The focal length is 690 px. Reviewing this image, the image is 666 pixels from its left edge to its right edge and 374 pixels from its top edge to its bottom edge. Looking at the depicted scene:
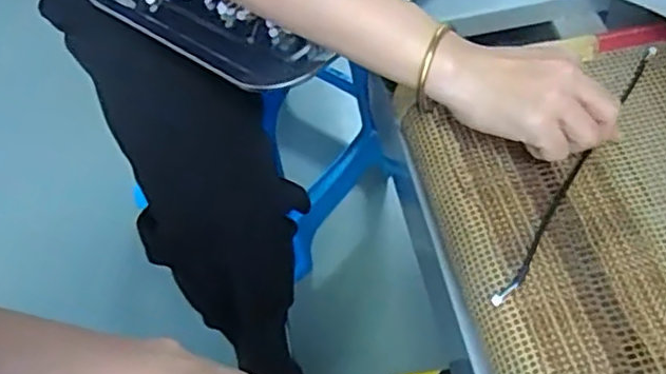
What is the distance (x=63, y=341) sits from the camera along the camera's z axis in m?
0.402

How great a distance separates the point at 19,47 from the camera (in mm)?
2511

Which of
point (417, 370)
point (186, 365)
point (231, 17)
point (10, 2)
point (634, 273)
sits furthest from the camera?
point (10, 2)

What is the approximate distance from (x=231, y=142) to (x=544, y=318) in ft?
1.135

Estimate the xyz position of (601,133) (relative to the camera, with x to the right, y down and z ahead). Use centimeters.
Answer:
(19.1, -3.8, 47.8)

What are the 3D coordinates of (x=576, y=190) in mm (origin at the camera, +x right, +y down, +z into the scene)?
(180, 2, 497)

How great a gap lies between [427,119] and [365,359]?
23.91 inches

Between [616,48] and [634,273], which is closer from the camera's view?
[634,273]

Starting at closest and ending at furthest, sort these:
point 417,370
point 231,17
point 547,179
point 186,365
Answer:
point 186,365, point 547,179, point 231,17, point 417,370

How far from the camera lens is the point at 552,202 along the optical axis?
0.493 metres

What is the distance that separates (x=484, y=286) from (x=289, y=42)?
0.914ft

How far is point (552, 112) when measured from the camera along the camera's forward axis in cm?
45.5

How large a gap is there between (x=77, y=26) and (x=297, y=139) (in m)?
0.653

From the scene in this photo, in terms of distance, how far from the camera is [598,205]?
48.8cm

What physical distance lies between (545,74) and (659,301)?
17.1 centimetres

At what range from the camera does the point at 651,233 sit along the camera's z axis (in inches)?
18.55

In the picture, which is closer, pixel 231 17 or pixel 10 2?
pixel 231 17

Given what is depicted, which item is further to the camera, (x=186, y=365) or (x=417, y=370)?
(x=417, y=370)

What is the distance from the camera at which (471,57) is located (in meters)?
0.476

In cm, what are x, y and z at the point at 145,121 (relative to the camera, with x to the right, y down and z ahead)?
(-17.5, -6.1, 65.9)

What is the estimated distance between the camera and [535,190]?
1.639ft

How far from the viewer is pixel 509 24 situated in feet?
2.075

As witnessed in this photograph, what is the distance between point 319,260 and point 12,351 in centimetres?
76.0
